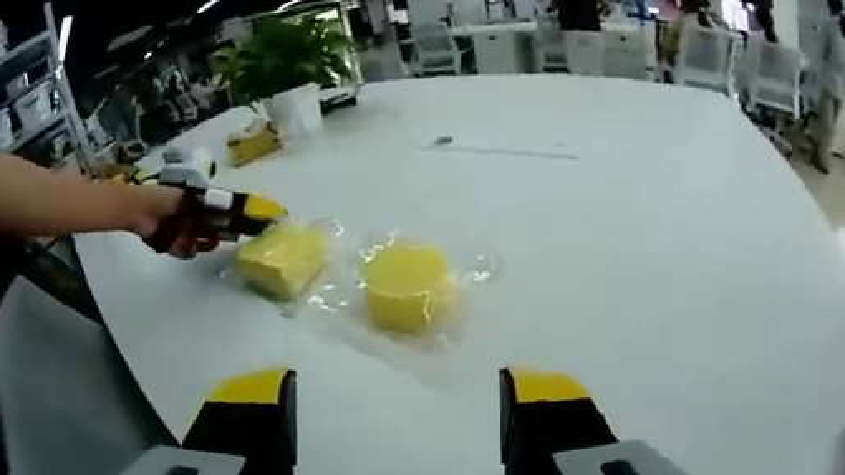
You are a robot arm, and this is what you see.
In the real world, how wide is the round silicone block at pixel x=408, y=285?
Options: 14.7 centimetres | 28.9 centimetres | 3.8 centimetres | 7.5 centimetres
7.5 centimetres
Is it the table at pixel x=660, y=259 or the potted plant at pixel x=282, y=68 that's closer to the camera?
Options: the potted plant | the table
the table
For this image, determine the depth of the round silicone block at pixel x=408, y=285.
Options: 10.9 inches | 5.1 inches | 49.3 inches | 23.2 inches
10.9 inches
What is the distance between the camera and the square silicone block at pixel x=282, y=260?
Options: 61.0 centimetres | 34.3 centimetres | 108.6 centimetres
34.3 centimetres
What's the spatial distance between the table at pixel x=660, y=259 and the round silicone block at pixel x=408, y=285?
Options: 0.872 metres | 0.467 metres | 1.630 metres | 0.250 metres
0.250 metres
